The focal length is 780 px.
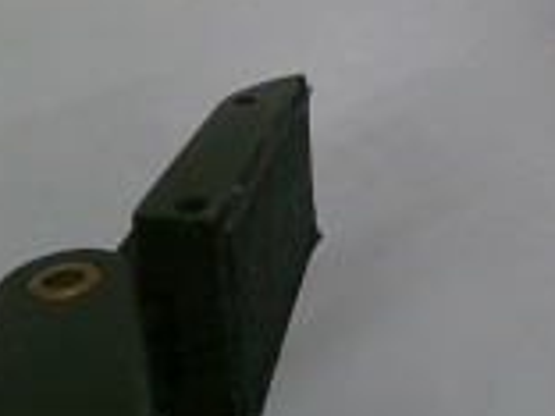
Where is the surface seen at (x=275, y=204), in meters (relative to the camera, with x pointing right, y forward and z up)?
(0.000, 0.090, 0.000)

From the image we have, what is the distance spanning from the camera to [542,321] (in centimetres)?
15.0

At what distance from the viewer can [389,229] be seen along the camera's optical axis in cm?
15.3

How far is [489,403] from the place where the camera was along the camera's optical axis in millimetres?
143

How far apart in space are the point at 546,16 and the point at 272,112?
11.2 cm

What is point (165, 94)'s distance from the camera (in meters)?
0.16

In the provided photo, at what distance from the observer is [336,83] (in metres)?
0.16

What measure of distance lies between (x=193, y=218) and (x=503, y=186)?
10.2 centimetres

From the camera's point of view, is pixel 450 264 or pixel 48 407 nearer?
pixel 48 407

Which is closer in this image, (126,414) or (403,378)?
(126,414)

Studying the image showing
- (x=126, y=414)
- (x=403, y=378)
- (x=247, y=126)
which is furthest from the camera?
(x=403, y=378)

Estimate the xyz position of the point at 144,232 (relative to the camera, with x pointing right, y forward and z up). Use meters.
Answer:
(-0.012, 0.076, -0.002)

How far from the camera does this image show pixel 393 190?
15.6cm

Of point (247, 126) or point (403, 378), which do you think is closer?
point (247, 126)

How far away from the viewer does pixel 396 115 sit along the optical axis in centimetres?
16.3

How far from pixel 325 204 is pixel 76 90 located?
5.1 cm

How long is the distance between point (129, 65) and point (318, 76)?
37mm

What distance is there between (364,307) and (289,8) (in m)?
0.07

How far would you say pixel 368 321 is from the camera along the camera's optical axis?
14.6 centimetres

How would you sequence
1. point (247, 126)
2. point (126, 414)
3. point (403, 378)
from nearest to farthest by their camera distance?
1. point (126, 414)
2. point (247, 126)
3. point (403, 378)

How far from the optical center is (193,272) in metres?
0.07

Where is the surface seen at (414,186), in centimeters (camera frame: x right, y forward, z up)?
(2.8, 15.7, 0.4)
